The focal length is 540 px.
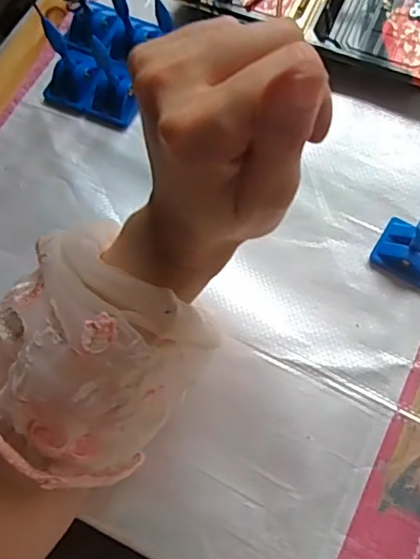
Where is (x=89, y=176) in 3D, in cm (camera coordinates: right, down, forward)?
(-8.0, -7.0, 38.1)

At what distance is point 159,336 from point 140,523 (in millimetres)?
132

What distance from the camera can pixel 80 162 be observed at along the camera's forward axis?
387 mm

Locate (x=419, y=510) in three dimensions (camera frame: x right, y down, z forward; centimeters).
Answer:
(11.5, 12.6, 28.2)

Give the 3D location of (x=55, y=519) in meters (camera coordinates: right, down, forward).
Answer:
(-0.078, 0.125, 0.294)

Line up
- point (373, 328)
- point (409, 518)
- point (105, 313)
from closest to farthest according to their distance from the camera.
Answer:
1. point (105, 313)
2. point (409, 518)
3. point (373, 328)

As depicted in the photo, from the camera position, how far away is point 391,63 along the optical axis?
1.257ft

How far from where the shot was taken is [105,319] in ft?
0.757

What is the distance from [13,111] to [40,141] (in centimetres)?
3.5

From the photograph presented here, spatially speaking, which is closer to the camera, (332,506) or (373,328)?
(332,506)

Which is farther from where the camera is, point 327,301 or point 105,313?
point 327,301

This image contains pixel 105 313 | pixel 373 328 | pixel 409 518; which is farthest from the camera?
pixel 373 328

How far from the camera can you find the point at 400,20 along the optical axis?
39.5 centimetres

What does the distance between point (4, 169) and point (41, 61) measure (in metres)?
0.092

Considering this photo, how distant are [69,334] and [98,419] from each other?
43 mm

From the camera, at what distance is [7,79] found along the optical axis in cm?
42.2

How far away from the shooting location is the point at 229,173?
0.621 ft

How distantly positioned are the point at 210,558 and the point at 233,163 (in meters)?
0.220

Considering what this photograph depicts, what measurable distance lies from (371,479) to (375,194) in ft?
0.587

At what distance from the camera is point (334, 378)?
311 mm

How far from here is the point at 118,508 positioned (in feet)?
1.020

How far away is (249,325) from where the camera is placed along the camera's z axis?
32.5cm

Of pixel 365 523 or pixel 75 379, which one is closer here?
pixel 75 379
